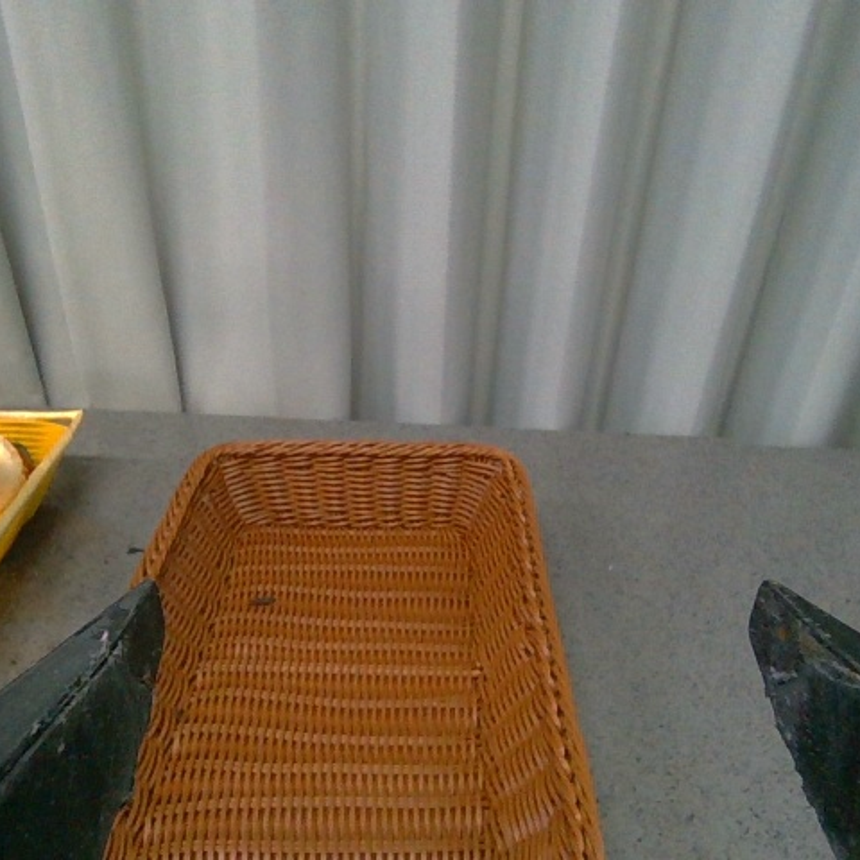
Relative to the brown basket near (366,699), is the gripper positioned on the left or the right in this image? right
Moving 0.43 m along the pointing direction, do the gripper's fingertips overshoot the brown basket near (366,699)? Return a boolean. True
